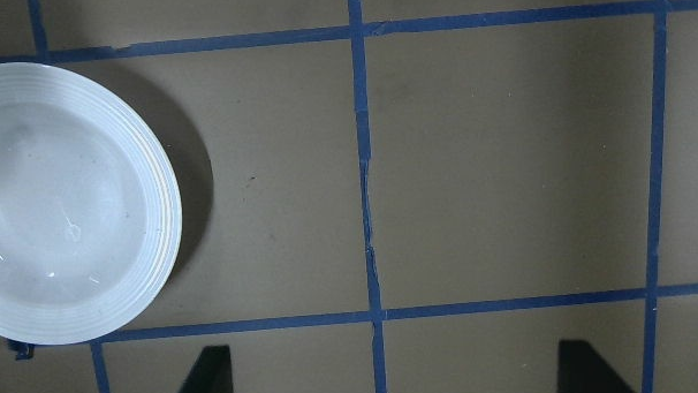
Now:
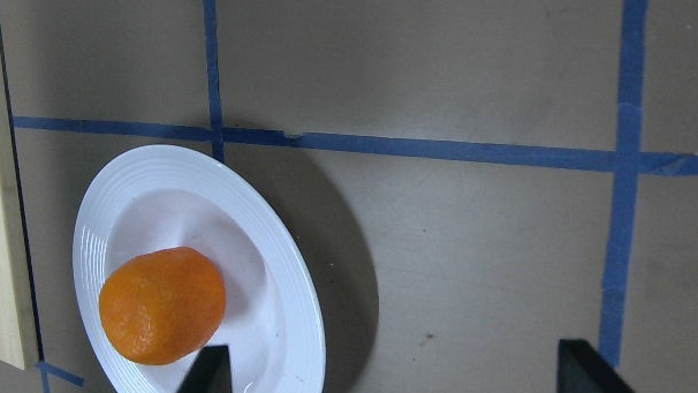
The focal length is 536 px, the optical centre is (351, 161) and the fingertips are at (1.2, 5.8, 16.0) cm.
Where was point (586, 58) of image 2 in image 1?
out of view
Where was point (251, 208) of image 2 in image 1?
[98, 100]
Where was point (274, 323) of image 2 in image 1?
[122, 206]
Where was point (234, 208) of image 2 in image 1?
[83, 105]
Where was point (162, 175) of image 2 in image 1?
[4, 92]
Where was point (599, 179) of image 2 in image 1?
[343, 44]
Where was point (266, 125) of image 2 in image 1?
[94, 42]
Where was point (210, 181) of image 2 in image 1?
[56, 87]
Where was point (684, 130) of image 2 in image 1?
[383, 7]
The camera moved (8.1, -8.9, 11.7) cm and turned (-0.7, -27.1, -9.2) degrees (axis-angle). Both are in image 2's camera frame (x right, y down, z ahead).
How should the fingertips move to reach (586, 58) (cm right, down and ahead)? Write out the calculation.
In image 1: out of view, so can't triangulate
Depth ~ 24.7 cm
Right of the camera = (x - centre x) * depth / focal length = (586 - 351) * 24.7 / 536 = 10.8 cm
Down from the camera = (y - centre y) * depth / focal length = (58 - 161) * 24.7 / 536 = -4.7 cm
From the fingertips = (right, down, depth) - fingertips = (10.8, -4.7, 24.7) - (1.2, 5.8, 16.0) = (9.6, -10.5, 8.7) cm
Would closing now pinch that exact spot? no
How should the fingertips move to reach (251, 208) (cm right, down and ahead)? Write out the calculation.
In image 1: (98, 100)
Lens distortion: small
With the camera's turn undone = (98, 100) rotated by (0.7, 27.1, 9.2) degrees = (379, 82)
Shift in x = 379 - 251 = 128 px
Pixels from centre = 379 - 351 = 28 px
Depth = (focal length * move right - pixels from centre * move ahead) / shift = (536 * 8.1 - 28 * 11.7) / 128 = (4341.6 - 327.6) / 128 = 4014 / 128 = 31.4 cm
Right of the camera = (x - centre x) * depth / focal length = (251 - 351) * 31.4 / 536 = -5.9 cm
Down from the camera = (y - centre y) * depth / focal length = (208 - 161) * 31.4 / 536 = 2.8 cm
From the fingertips = (right, down, depth) - fingertips = (-5.9, 2.8, 31.4) - (1.2, 5.8, 16.0) = (-7.1, -3.0, 15.4) cm
Would closing now pinch that exact spot? no
